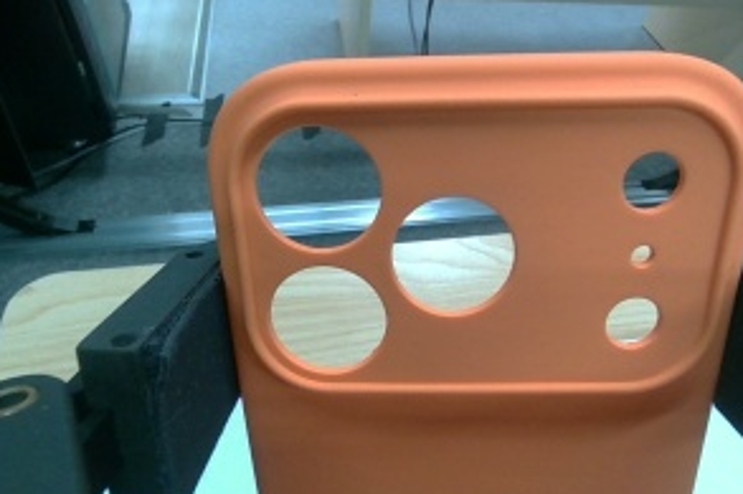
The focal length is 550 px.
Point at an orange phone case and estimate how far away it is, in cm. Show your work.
Location: (493, 447)
Opposite edges: (231, 314), (728, 306)
Span in pixels = √((728 - 231)² + (314 - 306)²) = 497 px
Real span ≈ 7.0 cm
Distance from the camera = focal length · real span / span in pixels = 550 · 7.0 / 497 = 7.7 cm
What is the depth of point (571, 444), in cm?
8.3
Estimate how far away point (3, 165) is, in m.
1.068
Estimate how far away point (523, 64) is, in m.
0.063
